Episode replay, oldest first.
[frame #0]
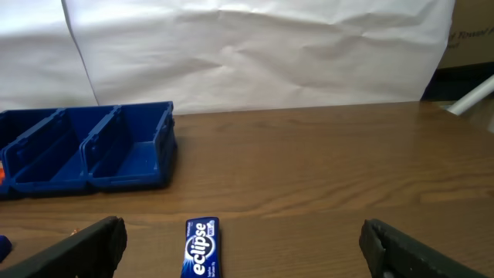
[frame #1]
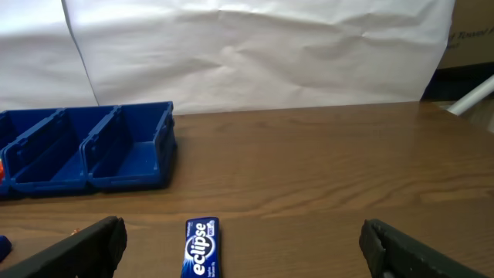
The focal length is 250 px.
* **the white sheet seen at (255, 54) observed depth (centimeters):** 55.5
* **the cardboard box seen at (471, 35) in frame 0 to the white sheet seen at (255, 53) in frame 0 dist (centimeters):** 54.6
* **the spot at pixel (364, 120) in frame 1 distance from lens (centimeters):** 56.5
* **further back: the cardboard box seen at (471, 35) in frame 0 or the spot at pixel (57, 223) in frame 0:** cardboard box seen at (471, 35) in frame 0
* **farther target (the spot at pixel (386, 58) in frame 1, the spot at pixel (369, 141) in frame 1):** spot at pixel (386, 58) in frame 1
